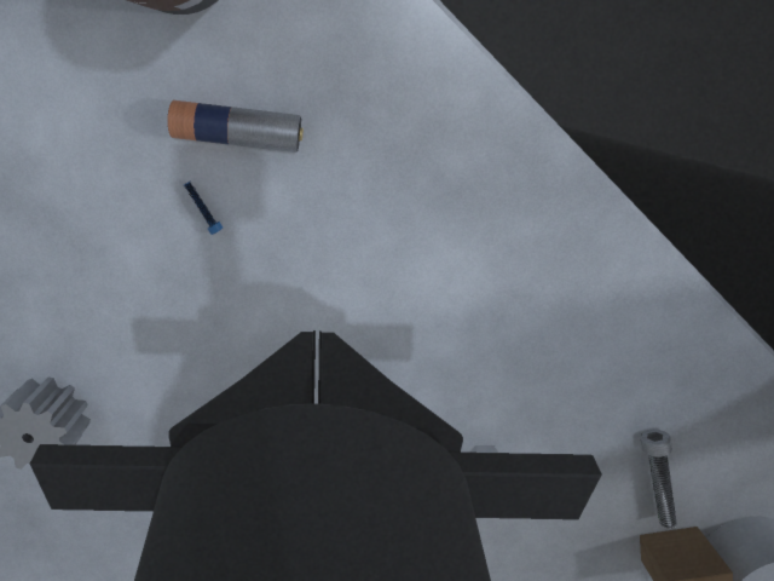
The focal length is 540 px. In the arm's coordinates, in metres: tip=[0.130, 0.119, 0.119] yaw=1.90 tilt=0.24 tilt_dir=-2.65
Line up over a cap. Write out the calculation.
Cap: pixel (766, 552)
Where the gripper would land: (326, 254)
Offset right in the image ≈ 0.215 m
Offset up in the image ≈ -0.136 m
Image right, in the arm's axes = (cos(yaw), sin(yaw)) = (cos(1.90), sin(1.90)) = (-0.323, 0.946)
Image up, in the arm's axes = (-sin(yaw), cos(yaw)) = (-0.946, -0.323)
Move = offset right × image right + offset up × image up = 0.215 × (-0.323, 0.946) + (-0.136) × (-0.946, -0.323) = (0.059, 0.247) m
New position = tip + move = (0.130, 0.119) + (0.059, 0.247) = (0.189, 0.366) m
Length of the move = √(0.059² + 0.247²) = 0.254 m
Lined up to begin with (within 0.02 m)? 0.254 ≥ 0.02, so no
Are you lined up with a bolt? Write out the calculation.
Bolt: pixel (203, 210)
Where the gripper would land: (326, 254)
Offset right in the image ≈ -0.051 m
Offset up in the image ≈ 0.020 m
Image right, in the arm's axes = (cos(yaw), sin(yaw)) = (cos(1.90), sin(1.90)) = (-0.323, 0.946)
Image up, in the arm's axes = (-sin(yaw), cos(yaw)) = (-0.946, -0.323)
Move = offset right × image right + offset up × image up = -0.051 × (-0.323, 0.946) + 0.020 × (-0.946, -0.323) = (-0.002, -0.055) m
New position = tip + move = (0.130, 0.119) + (-0.002, -0.055) = (0.128, 0.064) m
Length of the move = √((-0.002)² + (-0.055)²) = 0.055 m
Lined up (within 0.02 m)? 0.055 ≥ 0.02, so no
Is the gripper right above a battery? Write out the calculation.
Battery: pixel (235, 126)
Where the gripper would land: (326, 254)
Offset right in the image ≈ -0.034 m
Offset up in the image ≈ 0.054 m
Image right, in the arm's axes = (cos(yaw), sin(yaw)) = (cos(1.90), sin(1.90)) = (-0.323, 0.946)
Image up, in the arm's axes = (-sin(yaw), cos(yaw)) = (-0.946, -0.323)
Move = offset right × image right + offset up × image up = -0.034 × (-0.323, 0.946) + 0.054 × (-0.946, -0.323) = (-0.040, -0.050) m
New position = tip + move = (0.130, 0.119) + (-0.040, -0.050) = (0.090, 0.069) m
Length of the move = √((-0.040)² + (-0.050)²) = 0.064 m
Lined up (within 0.02 m)? 0.064 ≥ 0.02, so no
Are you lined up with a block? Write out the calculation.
Block: pixel (682, 557)
Where the gripper would land: (326, 254)
Offset right in the image ≈ 0.180 m
Offset up in the image ≈ -0.146 m
Image right, in the arm's axes = (cos(yaw), sin(yaw)) = (cos(1.90), sin(1.90)) = (-0.323, 0.946)
Image up, in the arm's axes = (-sin(yaw), cos(yaw)) = (-0.946, -0.323)
Move = offset right × image right + offset up × image up = 0.180 × (-0.323, 0.946) + (-0.146) × (-0.946, -0.323) = (0.080, 0.217) m
New position = tip + move = (0.130, 0.119) + (0.080, 0.217) = (0.210, 0.336) m
Length of the move = √(0.080² + 0.217²) = 0.231 m
Lined up (within 0.02 m)? 0.231 ≥ 0.02, so no
